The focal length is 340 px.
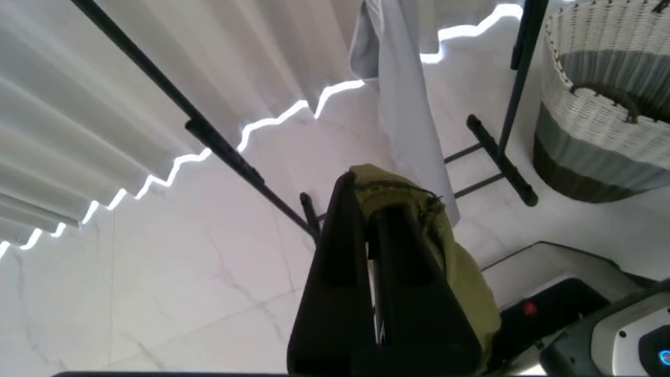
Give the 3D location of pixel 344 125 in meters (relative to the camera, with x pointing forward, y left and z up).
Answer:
(1.476, -0.049, 0.282)

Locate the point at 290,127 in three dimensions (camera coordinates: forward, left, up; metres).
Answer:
(1.555, 0.196, 0.288)

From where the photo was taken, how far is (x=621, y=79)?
0.979 m

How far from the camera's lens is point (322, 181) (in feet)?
4.546

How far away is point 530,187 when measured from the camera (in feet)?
3.650

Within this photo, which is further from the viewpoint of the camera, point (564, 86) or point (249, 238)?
point (249, 238)

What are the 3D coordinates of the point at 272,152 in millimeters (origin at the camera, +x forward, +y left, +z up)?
(1522, 271, 170)

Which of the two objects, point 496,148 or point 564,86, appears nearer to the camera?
point 564,86

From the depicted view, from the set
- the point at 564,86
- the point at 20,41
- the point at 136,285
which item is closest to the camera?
the point at 564,86

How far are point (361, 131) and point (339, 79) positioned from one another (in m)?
0.291

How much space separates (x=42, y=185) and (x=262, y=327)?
1.150 metres

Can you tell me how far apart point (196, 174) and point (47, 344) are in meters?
0.931

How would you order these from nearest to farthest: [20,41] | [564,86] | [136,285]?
[564,86] → [20,41] → [136,285]

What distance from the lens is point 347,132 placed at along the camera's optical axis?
145.6 cm

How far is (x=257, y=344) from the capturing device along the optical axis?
1175 millimetres

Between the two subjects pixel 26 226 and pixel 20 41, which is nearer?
pixel 20 41

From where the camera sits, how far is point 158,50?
1.149m

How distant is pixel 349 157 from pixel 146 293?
1005mm

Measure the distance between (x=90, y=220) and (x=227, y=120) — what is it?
2.835 ft

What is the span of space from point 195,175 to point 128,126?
346 millimetres

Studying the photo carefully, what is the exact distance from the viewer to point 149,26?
3.548ft

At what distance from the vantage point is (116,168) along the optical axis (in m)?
1.495

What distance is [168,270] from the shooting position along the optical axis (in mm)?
1410
